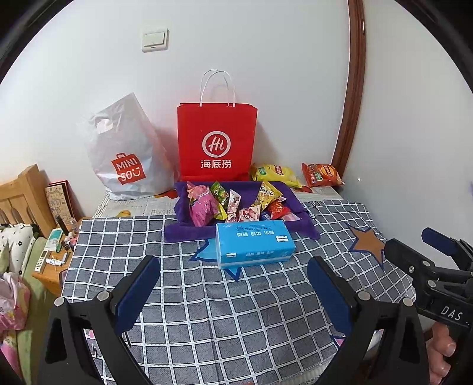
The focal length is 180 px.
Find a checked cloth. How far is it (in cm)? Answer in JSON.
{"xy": [237, 320], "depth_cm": 26.8}
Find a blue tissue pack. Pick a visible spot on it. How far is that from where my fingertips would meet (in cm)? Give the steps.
Where the fingertips would meet: pixel (233, 253), depth ≈ 13.1 cm
Blue tissue pack: pixel (254, 244), depth ≈ 34.8 cm
Forward = object depth − fingertip depth = 34.8 − 13.1 = 21.7 cm
Right of the fingertips ≈ 4.1 cm
Down from the fingertips ≈ 3.9 cm
Total distance = √(forward² + right² + down²) = √(21.7² + 4.1² + 3.9²) = 22.4 cm
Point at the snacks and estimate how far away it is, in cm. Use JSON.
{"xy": [233, 203], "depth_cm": 48.3}
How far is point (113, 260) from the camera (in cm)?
33.4
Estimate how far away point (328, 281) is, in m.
0.080
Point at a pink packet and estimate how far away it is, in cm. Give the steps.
Location: (202, 209)
Edges: (189, 205), (218, 201)
Size in pixels = √((218 − 189)² + (205 − 201)²) = 29 px
Physical size ≈ 7.3 cm
Depth = focal length × physical size ÷ size in pixels = 180 × 7.3 ÷ 29 = 45.3 cm
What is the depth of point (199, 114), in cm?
45.4
